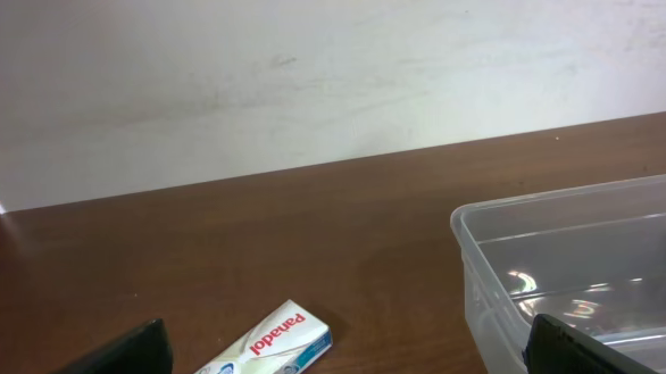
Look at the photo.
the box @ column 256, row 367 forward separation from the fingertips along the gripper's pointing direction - 10.9 cm
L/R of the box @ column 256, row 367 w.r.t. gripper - left
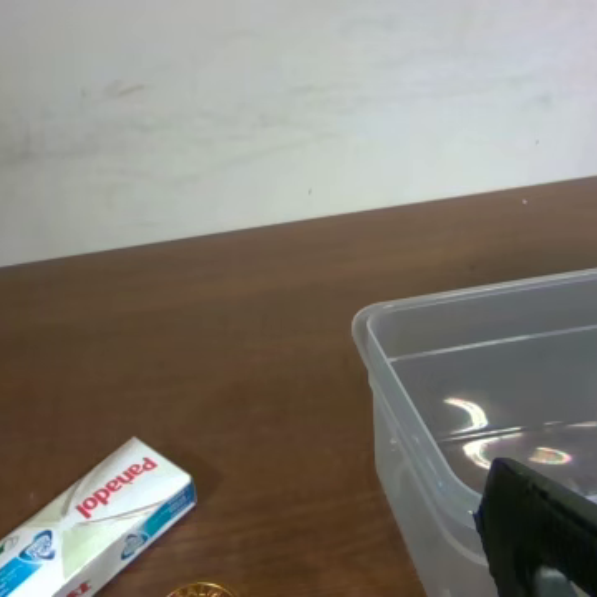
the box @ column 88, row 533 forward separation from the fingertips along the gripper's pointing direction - 11.0 cm
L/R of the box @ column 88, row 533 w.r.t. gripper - left
